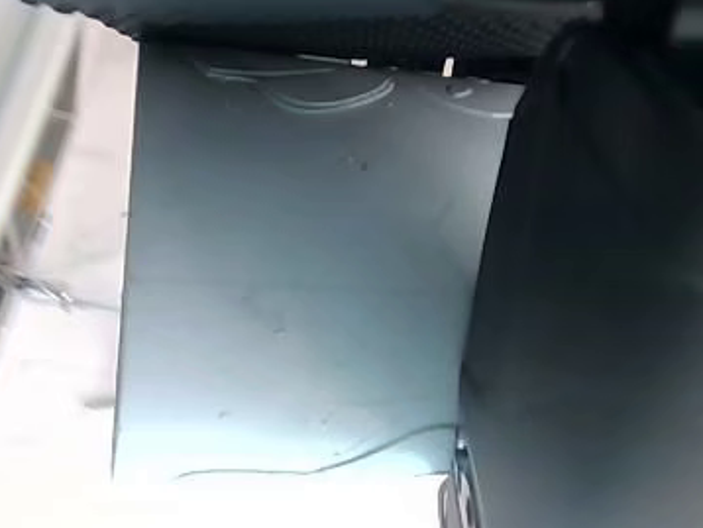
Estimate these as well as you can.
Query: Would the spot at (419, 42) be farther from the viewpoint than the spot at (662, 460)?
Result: Yes.
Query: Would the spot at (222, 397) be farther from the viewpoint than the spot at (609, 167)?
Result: Yes.
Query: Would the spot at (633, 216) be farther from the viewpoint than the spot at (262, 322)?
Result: No.
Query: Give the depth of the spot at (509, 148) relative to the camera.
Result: The spot at (509, 148) sits about 6.4 cm away.
